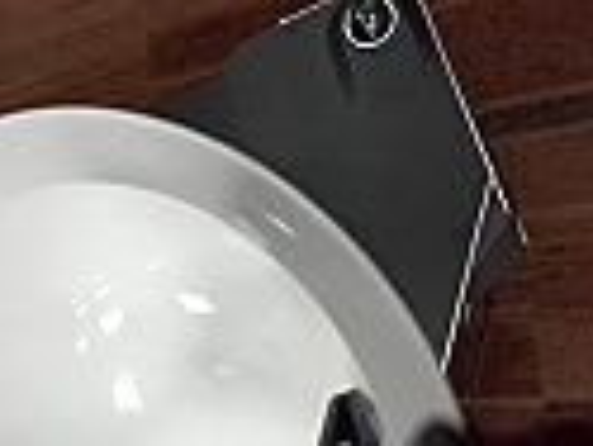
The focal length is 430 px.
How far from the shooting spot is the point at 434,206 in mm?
377

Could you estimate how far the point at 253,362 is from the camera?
15.1 cm

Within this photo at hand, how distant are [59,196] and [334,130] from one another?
31.6 centimetres

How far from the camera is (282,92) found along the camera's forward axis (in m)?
0.457

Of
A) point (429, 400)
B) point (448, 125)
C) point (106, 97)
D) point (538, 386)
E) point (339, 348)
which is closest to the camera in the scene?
point (429, 400)

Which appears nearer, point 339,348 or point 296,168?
point 339,348

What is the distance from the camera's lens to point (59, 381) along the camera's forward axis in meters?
0.154

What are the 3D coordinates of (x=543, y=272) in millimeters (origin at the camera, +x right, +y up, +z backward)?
(347, -70, -585)

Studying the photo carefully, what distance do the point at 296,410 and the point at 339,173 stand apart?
30.2 centimetres

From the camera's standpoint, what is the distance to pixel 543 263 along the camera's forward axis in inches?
23.03

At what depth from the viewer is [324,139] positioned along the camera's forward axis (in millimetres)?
432

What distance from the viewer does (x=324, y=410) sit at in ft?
0.465

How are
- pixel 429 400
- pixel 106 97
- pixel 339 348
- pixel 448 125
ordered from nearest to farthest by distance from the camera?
pixel 429 400 → pixel 339 348 → pixel 448 125 → pixel 106 97

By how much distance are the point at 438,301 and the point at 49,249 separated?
30.1 cm

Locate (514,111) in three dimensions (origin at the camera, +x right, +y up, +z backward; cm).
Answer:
(31.1, 15.9, -59.6)

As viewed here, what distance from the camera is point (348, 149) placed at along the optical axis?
42.0 cm

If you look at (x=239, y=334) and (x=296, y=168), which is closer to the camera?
(x=239, y=334)

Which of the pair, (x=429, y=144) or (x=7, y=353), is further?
(x=429, y=144)

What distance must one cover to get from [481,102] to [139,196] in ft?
1.928

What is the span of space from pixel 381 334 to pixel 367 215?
29.1cm

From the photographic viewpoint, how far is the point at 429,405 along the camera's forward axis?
11.1 cm

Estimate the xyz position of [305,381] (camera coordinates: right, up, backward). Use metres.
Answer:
(0.003, -0.054, -0.146)

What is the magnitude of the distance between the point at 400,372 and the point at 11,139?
13.5 centimetres
